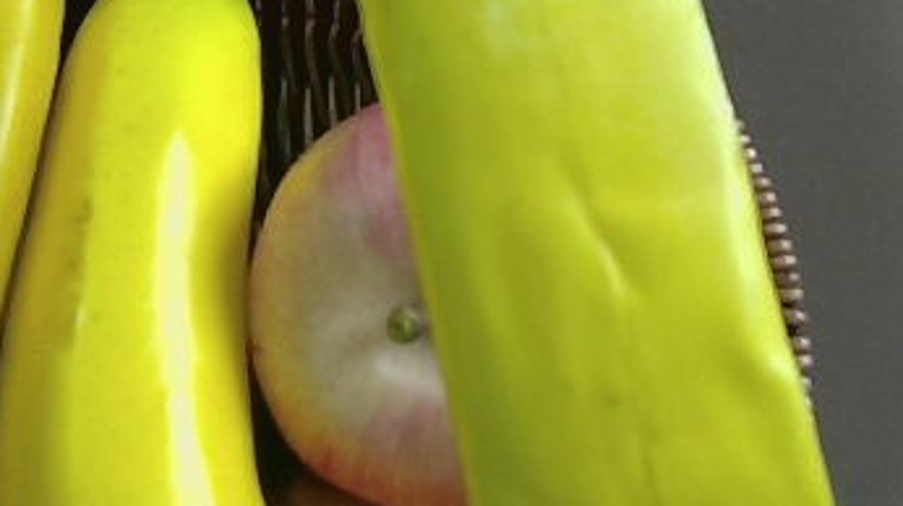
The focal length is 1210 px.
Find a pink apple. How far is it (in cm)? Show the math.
Location: (340, 329)
Edge pixels: (300, 156), (377, 503)
Span in pixels = sqrt((377 - 300)^2 + (503 - 156)^2) = 355 px
Physical span: about 6.1 cm
Depth = focal length * physical span / span in pixels = 1210 * 6.1 / 355 = 20.8 cm
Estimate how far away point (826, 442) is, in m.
0.28
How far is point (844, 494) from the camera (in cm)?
27.9
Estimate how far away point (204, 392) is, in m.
0.20
